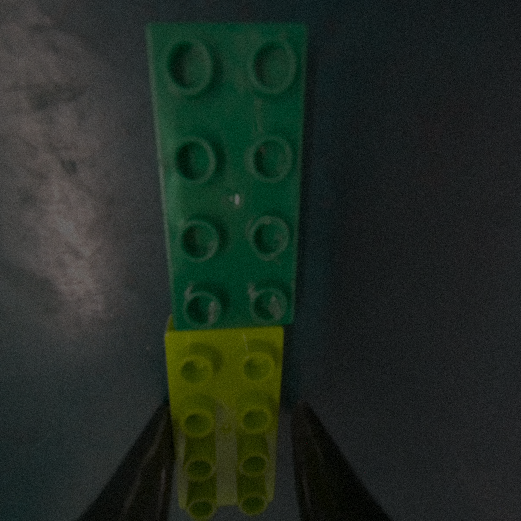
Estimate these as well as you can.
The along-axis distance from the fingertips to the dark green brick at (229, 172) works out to 0.5 centimeters.
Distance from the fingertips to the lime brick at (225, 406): 1.3 centimeters.
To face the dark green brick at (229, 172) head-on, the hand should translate 0.1 centimeters to the right and 7.4 centimeters up.
